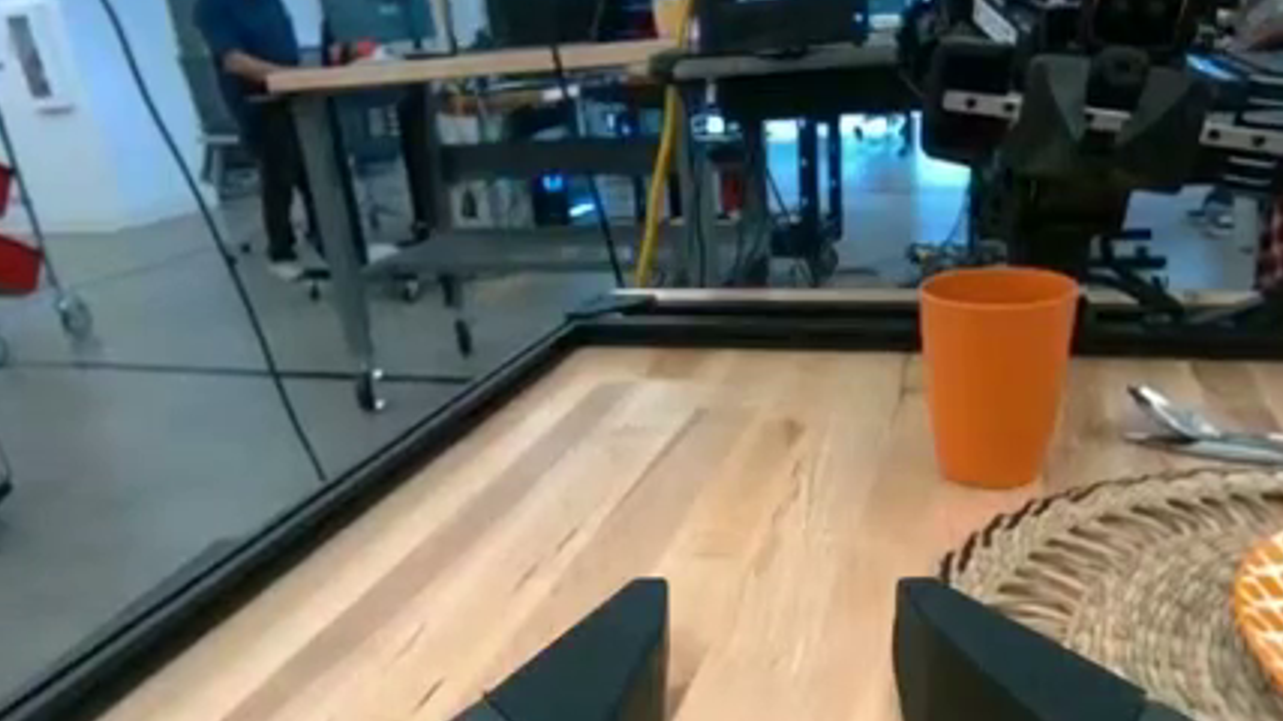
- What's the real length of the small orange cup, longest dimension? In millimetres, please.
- It comes to about 113 millimeters.
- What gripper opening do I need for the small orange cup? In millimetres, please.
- Around 66 millimeters, I'd say.
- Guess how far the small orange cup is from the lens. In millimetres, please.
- It's 450 millimeters away.
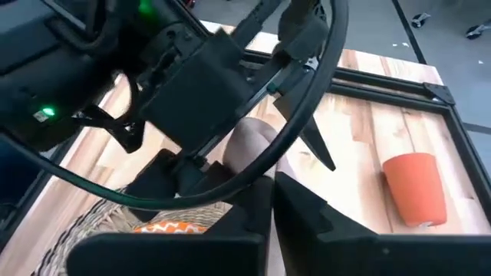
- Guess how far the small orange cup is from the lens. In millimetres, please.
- It's 394 millimeters away.
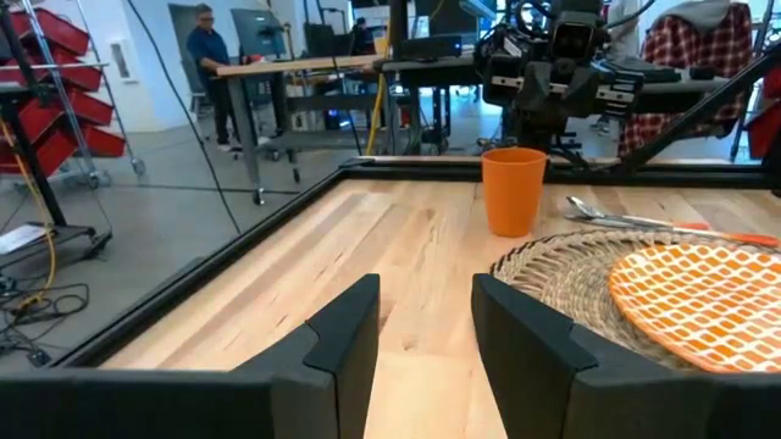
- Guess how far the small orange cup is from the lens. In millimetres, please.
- It's 454 millimeters away.
